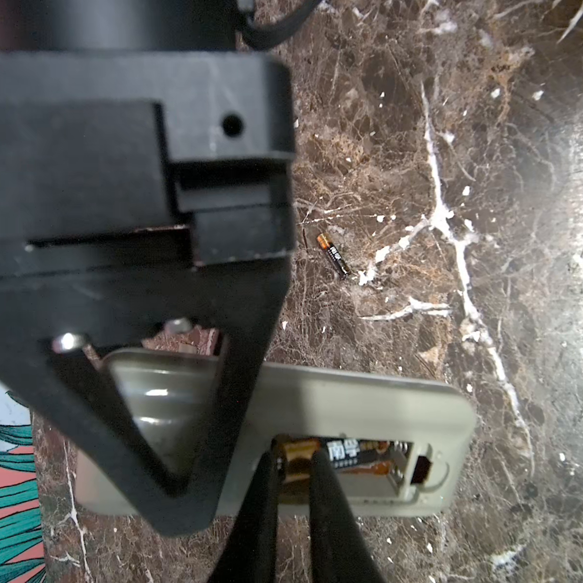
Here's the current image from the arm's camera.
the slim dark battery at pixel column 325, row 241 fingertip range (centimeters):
21.7
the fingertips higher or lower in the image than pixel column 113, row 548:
higher
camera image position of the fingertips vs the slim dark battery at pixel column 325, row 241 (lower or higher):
lower
